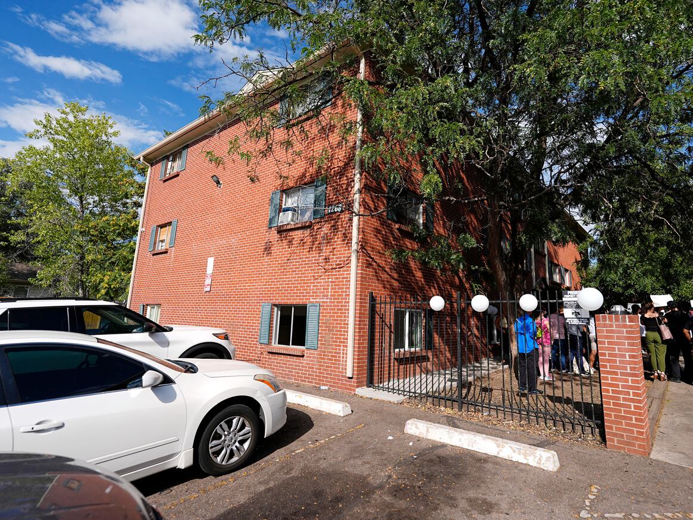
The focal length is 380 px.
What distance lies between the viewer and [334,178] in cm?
915

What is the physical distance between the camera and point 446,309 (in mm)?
10631

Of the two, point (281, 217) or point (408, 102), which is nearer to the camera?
point (408, 102)

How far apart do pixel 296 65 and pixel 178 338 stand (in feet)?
20.6

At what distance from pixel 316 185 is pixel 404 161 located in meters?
2.26

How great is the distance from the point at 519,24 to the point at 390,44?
258 cm

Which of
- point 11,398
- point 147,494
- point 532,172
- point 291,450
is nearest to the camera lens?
point 11,398

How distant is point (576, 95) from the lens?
6517 mm

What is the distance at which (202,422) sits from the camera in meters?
4.24

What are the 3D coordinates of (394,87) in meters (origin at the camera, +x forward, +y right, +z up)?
(8.45, 1.14, 3.99)

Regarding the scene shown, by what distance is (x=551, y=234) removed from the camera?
9.90 metres

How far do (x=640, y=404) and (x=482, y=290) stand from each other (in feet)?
25.2

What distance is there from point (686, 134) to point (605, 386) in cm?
457

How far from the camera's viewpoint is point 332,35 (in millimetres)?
7426

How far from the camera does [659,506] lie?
3.28 m

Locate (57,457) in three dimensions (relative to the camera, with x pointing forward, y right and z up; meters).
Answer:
(2.05, -1.39, -0.96)

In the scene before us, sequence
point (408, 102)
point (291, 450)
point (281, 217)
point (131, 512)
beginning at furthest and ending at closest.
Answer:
point (281, 217) > point (408, 102) > point (291, 450) > point (131, 512)

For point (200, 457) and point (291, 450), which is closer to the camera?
point (200, 457)

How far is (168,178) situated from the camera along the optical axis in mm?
15639

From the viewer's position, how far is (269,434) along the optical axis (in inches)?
183

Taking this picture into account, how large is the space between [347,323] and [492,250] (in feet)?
13.5

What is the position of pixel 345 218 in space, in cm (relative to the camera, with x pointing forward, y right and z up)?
(869, 2, 97)
